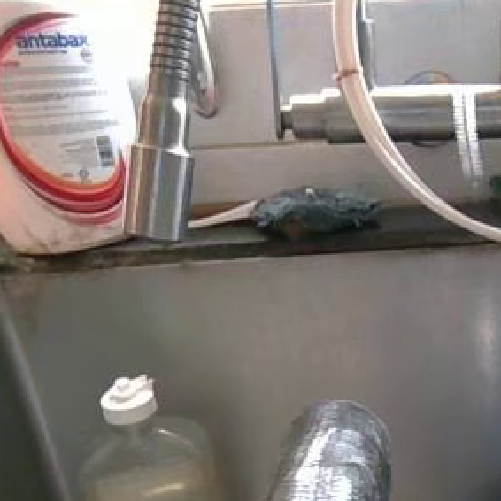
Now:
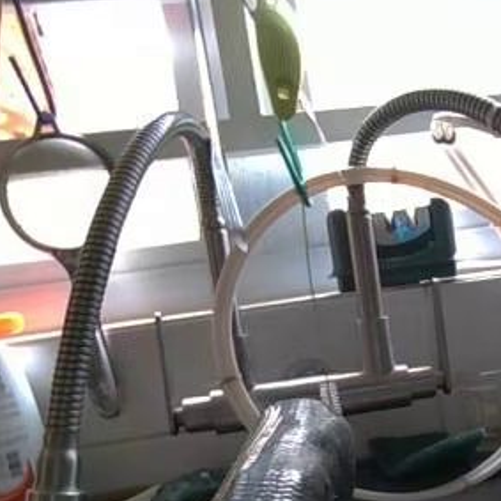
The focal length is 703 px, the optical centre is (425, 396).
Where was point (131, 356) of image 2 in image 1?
[235, 41]
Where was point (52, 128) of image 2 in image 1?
out of view
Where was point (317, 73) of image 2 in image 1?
out of view
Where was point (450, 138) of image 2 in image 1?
out of view
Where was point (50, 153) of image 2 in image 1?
out of view
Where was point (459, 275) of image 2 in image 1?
out of view
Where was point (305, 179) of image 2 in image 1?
out of view
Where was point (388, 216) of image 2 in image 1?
out of view
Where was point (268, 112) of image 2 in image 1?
out of view
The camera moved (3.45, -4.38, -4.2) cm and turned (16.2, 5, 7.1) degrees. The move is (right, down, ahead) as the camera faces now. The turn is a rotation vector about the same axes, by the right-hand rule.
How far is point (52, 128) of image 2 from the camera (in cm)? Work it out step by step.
In image 1: out of view, so can't triangulate
Estimated depth ≈ 46.3 cm
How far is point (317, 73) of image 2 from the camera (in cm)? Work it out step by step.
In image 1: out of view, so can't triangulate
Estimated depth ≈ 57.3 cm
